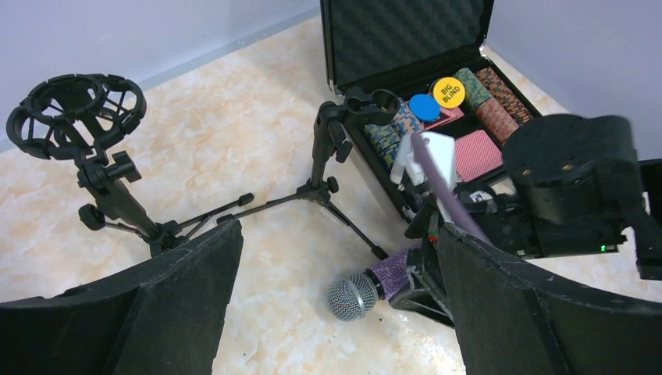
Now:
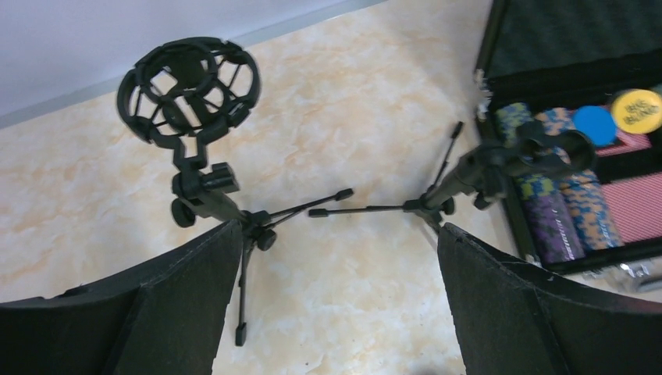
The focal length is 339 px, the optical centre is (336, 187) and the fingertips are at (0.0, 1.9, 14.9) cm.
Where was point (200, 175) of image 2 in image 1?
[104, 167]
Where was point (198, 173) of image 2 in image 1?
[101, 165]
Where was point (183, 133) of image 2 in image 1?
[81, 147]
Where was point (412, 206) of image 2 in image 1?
[303, 191]
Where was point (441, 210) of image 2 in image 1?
[328, 189]
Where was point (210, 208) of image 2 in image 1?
[118, 202]
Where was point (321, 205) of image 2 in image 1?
[226, 211]
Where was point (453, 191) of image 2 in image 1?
[322, 159]
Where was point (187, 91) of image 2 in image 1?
[78, 109]
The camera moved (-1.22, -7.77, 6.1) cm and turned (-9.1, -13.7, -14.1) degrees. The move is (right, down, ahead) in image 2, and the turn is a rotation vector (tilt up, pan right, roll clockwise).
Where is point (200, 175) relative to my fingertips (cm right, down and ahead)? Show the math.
Match in image 1: (104, 167)
Lens distortion: small
Without the rotation = (104, 167) rotated by (9.1, 13.7, 14.1) degrees = (219, 76)
Disparity in y = 76 - 175 = -99 px
Pixels from centre = 76 - 187 = -111 px
Depth = (focal length × move down - pixels from centre × move ahead) / disparity = (339 × (-7.77) - (-111) × 6.1) / (-99) = (-2634.03 - (-677.1)) / (-99) = -1956.93 / (-99) = 19.8 cm
Right of the camera = (x - centre x) × depth / focal length = (200 - 336) × 19.8 / 339 = -7.9 cm
Down from the camera = (y - centre y) × depth / focal length = (175 - 187) × 19.8 / 339 = -0.7 cm
Offset = (right, down, depth) - fingertips = (-7.9, -0.7, 19.8) - (0.0, 1.9, 14.9) = (-7.9, -2.6, 4.9) cm
Is that point where the fingertips would close? no
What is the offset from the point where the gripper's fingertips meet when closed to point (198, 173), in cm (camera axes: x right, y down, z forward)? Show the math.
Match in image 1: (101, 165)
Lens distortion: small
Without the rotation = (101, 165) rotated by (9.1, 13.7, 14.1) degrees = (217, 73)
Disparity in y = 73 - 173 = -100 px
Pixels from centre = 73 - 187 = -114 px
Depth = (focal length × move down - pixels from centre × move ahead) / disparity = (339 × (-7.77) - (-114) × 6.1) / (-100) = (-2634.03 - (-695.4)) / (-100) = -1938.63 / (-100) = 19.4 cm
Right of the camera = (x - centre x) × depth / focal length = (198 - 336) × 19.4 / 339 = -7.9 cm
Down from the camera = (y - centre y) × depth / focal length = (173 - 187) × 19.4 / 339 = -0.8 cm
Offset = (right, down, depth) - fingertips = (-7.9, -0.8, 19.4) - (0.0, 1.9, 14.9) = (-7.9, -2.7, 4.5) cm
Is that point where the fingertips would close? no
